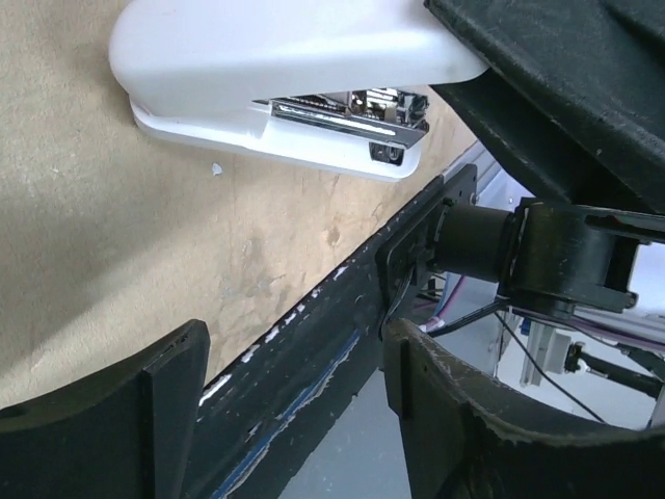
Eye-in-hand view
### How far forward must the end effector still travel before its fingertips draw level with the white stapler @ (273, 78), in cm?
I'd say 3cm.

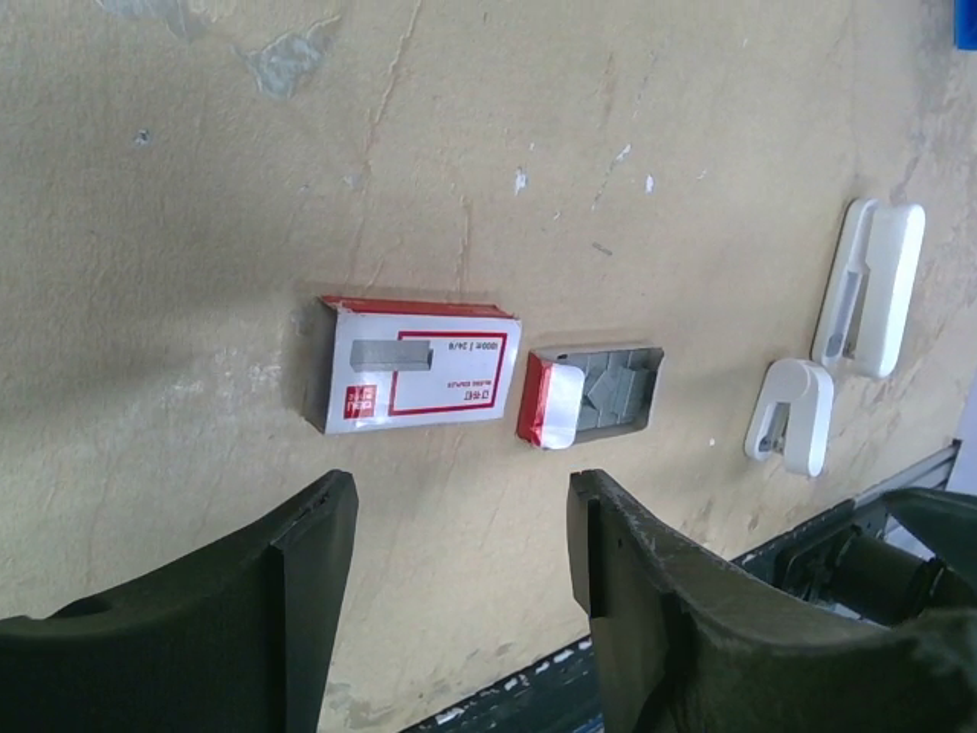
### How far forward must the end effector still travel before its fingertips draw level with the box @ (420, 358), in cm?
I'd say 6cm.

